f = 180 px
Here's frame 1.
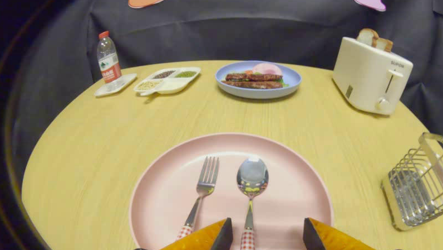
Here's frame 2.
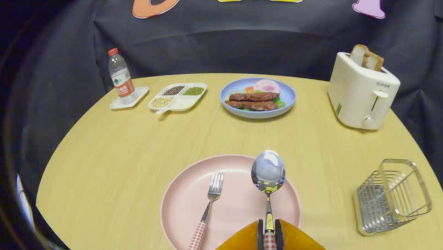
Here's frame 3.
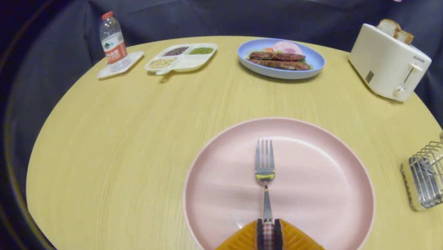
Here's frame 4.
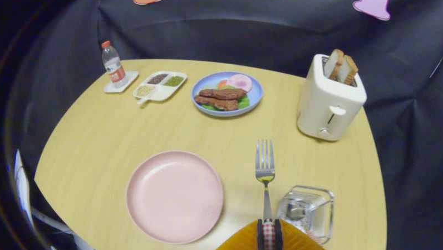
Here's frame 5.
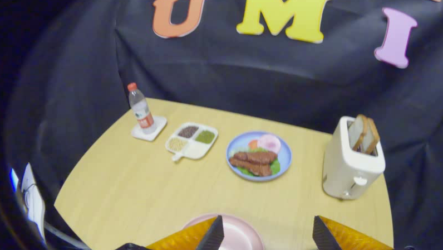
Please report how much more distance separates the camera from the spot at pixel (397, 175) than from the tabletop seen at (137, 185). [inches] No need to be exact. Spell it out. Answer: four inches
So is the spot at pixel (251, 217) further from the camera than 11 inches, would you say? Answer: yes
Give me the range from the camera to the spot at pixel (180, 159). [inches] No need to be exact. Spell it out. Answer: twenty-two inches
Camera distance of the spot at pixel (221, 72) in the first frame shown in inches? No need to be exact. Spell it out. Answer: seventeen inches
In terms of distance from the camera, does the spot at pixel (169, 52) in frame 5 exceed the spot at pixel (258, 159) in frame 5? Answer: yes
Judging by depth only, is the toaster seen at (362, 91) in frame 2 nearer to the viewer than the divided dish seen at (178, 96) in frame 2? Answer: yes
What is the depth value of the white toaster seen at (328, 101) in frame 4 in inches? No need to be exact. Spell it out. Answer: twelve inches
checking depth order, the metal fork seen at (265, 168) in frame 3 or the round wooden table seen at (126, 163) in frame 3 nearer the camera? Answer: the metal fork
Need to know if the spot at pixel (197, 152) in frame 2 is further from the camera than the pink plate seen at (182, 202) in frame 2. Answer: yes
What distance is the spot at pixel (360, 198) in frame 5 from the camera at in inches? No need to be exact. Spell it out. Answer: fourteen inches
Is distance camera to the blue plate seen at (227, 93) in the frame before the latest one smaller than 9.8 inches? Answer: no
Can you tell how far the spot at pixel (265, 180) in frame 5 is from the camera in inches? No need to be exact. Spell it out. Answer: eighteen inches
